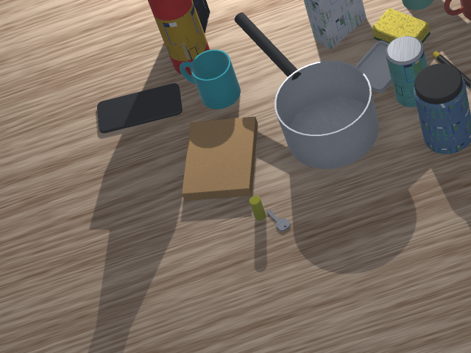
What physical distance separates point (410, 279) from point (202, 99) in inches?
22.45

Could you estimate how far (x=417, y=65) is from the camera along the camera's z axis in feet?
8.954

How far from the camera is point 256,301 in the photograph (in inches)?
103.67

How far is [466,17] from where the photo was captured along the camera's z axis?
114.65 inches

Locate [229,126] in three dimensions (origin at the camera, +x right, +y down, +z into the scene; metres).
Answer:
(-0.010, -0.090, 2.853)

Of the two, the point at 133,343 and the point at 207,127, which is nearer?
the point at 133,343

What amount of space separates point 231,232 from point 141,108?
1.153 ft

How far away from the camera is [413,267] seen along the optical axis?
2603mm

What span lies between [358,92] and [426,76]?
202 mm

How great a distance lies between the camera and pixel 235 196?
277.7 cm

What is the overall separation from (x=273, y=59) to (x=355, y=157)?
23.3 centimetres

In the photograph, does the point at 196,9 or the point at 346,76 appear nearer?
the point at 346,76

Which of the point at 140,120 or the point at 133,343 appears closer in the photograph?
the point at 133,343

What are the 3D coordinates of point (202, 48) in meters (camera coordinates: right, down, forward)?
(-0.061, -0.238, 2.951)

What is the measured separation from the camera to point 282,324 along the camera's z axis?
2.593 metres

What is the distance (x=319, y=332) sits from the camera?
256.7cm

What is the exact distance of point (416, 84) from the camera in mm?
2645

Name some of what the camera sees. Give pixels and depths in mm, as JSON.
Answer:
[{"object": "mug", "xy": [213, 79], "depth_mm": 2851}, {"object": "box", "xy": [220, 159], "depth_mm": 2810}]
